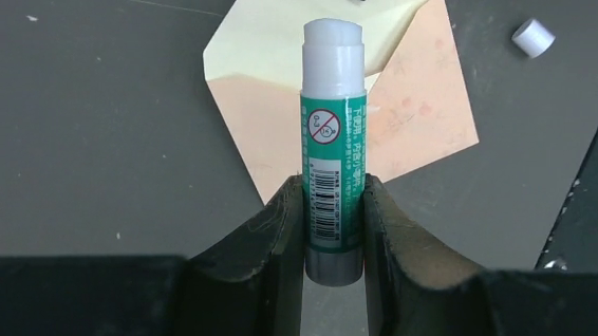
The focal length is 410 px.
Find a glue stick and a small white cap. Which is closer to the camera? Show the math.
Glue stick: pixel (332, 93), depth ~ 11.4 cm
Small white cap: pixel (531, 37), depth ~ 28.9 cm
Depths: 11.4 < 28.9
Answer: glue stick
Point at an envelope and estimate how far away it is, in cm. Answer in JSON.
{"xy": [422, 123], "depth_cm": 27.7}
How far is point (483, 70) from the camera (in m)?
0.303
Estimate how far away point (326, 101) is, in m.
0.115
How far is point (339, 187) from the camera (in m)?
0.120
